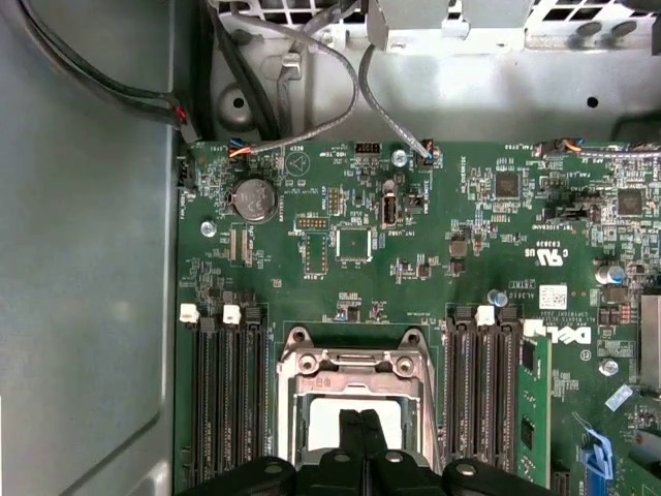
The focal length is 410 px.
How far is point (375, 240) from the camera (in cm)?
20.1
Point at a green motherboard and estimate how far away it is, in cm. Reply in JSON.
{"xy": [358, 243], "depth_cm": 20.1}
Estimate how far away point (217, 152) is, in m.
0.206
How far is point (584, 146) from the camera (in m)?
0.195
